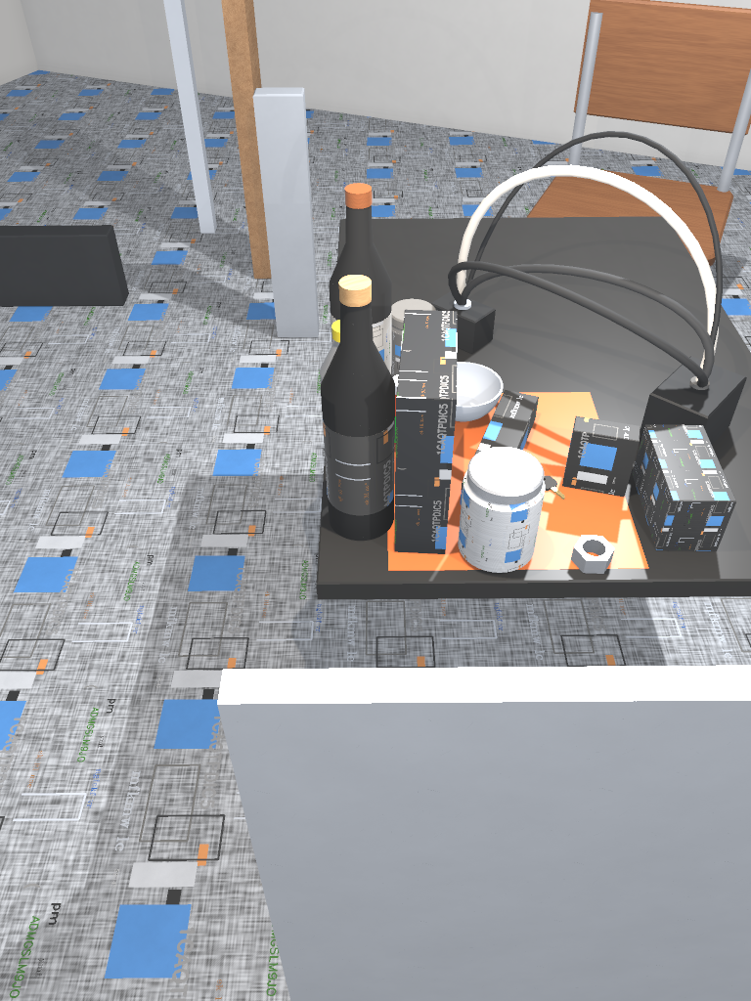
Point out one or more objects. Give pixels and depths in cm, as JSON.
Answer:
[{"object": "box", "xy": [424, 430], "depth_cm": 79.3}, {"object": "bottle", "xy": [358, 422], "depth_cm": 81.2}]

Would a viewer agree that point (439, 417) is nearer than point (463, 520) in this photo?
Yes

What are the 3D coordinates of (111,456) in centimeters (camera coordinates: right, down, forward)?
(-65.1, -10.7, 201.7)

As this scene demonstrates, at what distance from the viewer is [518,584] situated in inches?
34.78

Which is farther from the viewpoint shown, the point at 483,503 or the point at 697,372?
the point at 697,372

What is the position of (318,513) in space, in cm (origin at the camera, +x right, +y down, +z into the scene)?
(-13.1, 3.0, 186.3)

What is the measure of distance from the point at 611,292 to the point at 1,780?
1310 mm

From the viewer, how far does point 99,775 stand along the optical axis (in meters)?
1.395

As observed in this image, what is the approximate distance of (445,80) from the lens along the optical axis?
3.579m

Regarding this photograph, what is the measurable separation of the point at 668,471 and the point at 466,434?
0.889 ft

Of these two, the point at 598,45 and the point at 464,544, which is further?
the point at 598,45

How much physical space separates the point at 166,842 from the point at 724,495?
3.280 feet

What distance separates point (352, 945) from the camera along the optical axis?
0.605 meters

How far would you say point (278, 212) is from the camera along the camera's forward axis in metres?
2.150

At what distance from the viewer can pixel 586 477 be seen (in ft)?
3.189

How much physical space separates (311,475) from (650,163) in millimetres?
2335

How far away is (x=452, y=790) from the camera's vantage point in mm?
445

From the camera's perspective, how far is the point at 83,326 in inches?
97.11
